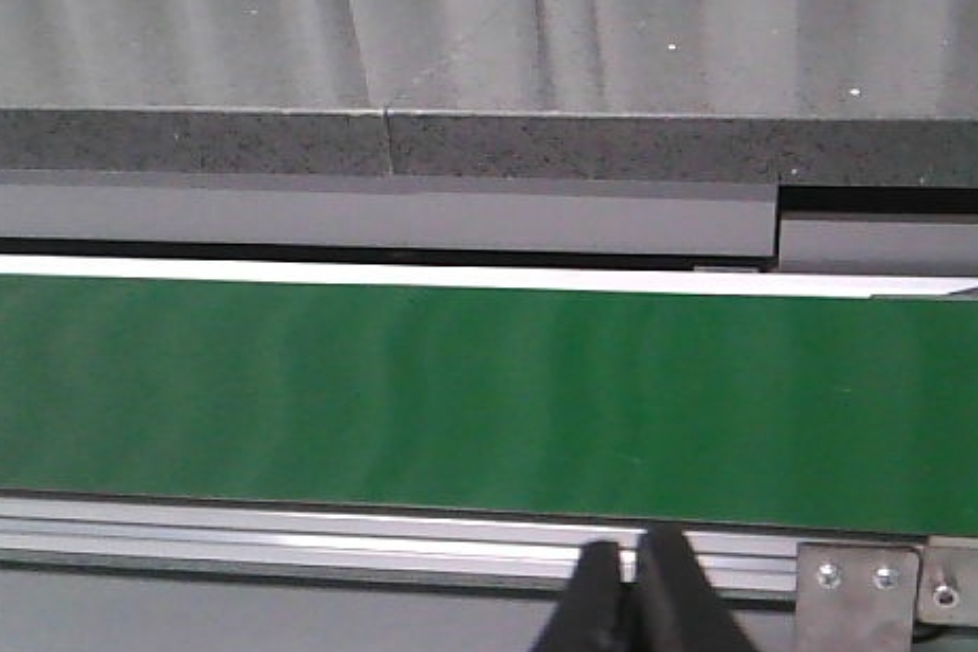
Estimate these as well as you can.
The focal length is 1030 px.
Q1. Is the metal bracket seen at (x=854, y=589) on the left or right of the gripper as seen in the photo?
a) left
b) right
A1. b) right

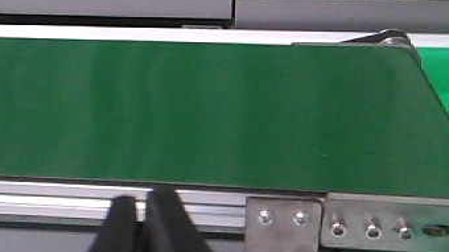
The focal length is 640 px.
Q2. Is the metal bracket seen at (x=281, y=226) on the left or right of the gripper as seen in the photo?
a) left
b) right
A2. b) right

